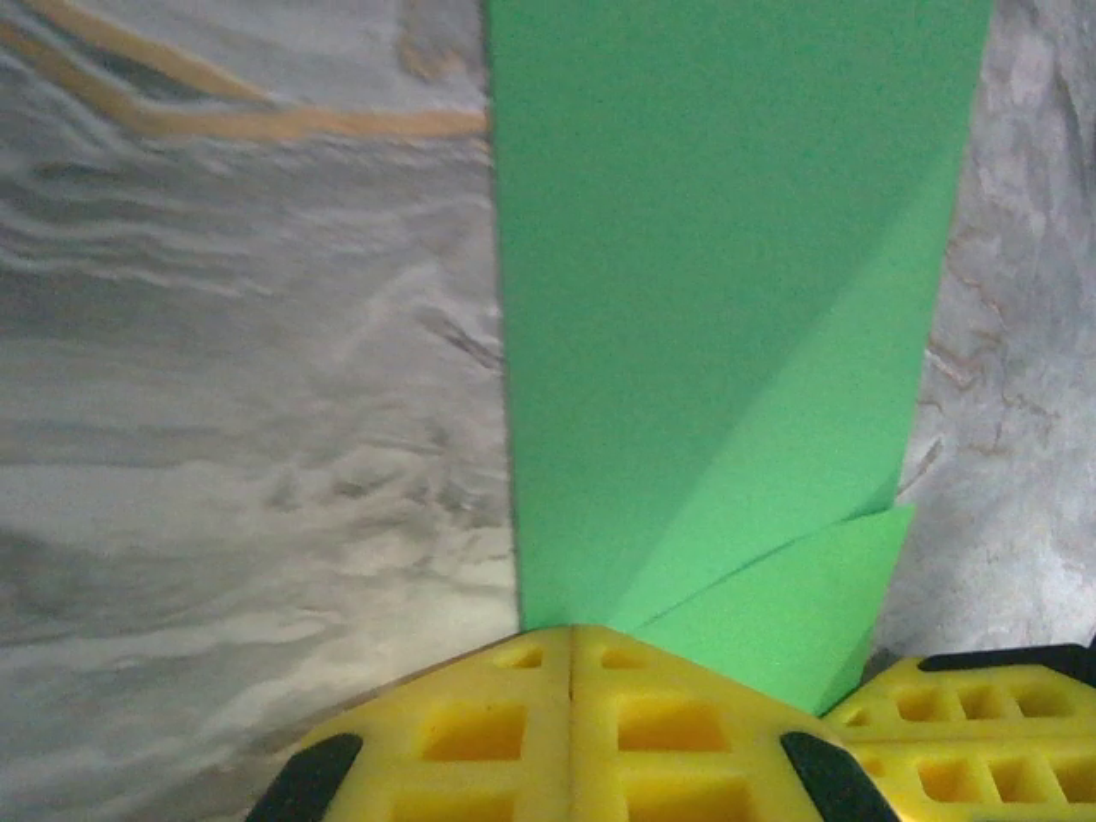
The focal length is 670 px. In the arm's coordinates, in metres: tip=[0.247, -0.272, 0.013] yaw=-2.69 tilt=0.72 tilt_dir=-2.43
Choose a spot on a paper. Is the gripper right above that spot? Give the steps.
Paper: pixel (737, 309)
Spot straight below the gripper: (559, 659)
Offset right in the picture ≈ 0.033 m
Offset up in the picture ≈ 0.046 m
Picture right, in the arm's axes = (cos(yaw), sin(yaw)) = (cos(-2.69), sin(-2.69)) = (-0.900, -0.436)
Picture up, in the arm's axes = (-sin(yaw), cos(yaw)) = (0.436, -0.900)
Move = offset right · picture right + offset up · picture up = 0.033 · (-0.900, -0.436) + 0.046 · (0.436, -0.900) = (-0.010, -0.056) m
Target = tip + move = (0.247, -0.272) + (-0.010, -0.056) = (0.237, -0.328) m
Distance to move = √((-0.010)² + (-0.056)²) = 0.057 m
Lined up (within 0.02 m)? 0.057 ≥ 0.02, so no
